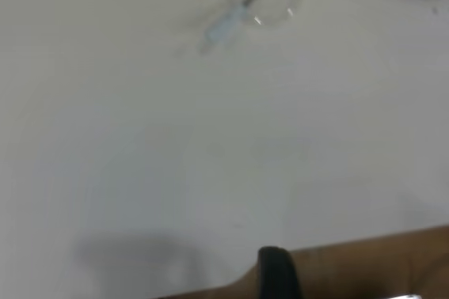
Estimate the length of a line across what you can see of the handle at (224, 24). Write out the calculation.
True size ≈ 5.8 cm
Edge pixels: (207, 40), (246, 6)
Size in the image = √((246 - 207)² + (40 - 6)²) = 52 px
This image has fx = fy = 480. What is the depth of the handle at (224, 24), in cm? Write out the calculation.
Distance from the camera = focal length × true size / size in the image = 480 × 5.8 / 52 = 53.5 cm
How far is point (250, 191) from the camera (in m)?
0.527
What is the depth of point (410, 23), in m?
0.556
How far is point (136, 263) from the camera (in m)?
0.511
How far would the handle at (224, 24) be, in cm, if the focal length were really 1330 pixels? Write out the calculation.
Distance from the camera = focal length × true size / size in the image = 1330 × 5.8 / 52 = 148.3 cm
